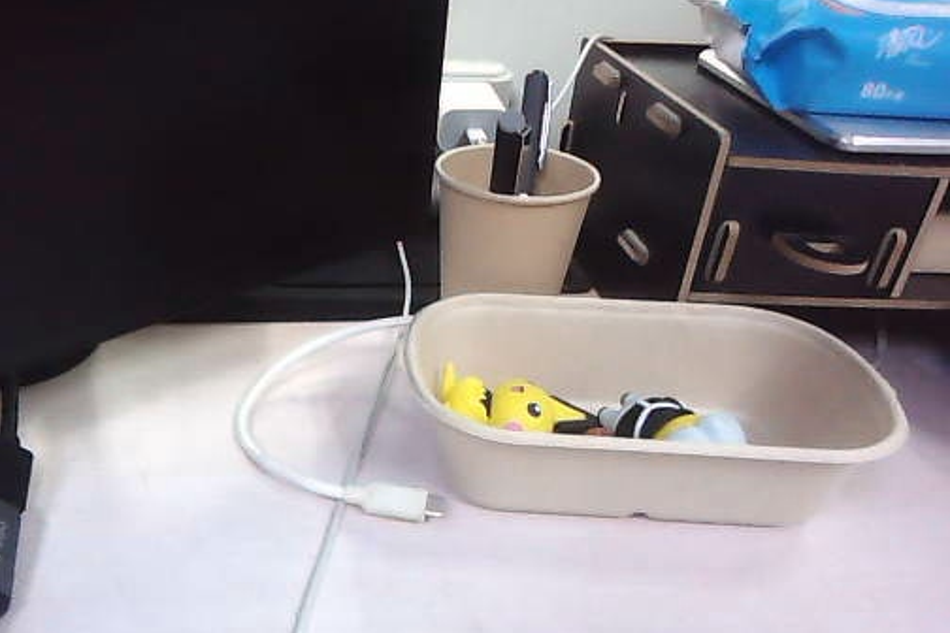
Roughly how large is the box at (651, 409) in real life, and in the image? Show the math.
Real size ≈ 17.3 cm
Edges: (418, 396), (905, 424)
Size in the image = √((905 − 418)² + (424 − 396)²) = 488 px
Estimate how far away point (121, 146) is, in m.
0.30
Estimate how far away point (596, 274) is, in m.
0.48
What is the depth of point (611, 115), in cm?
47.1
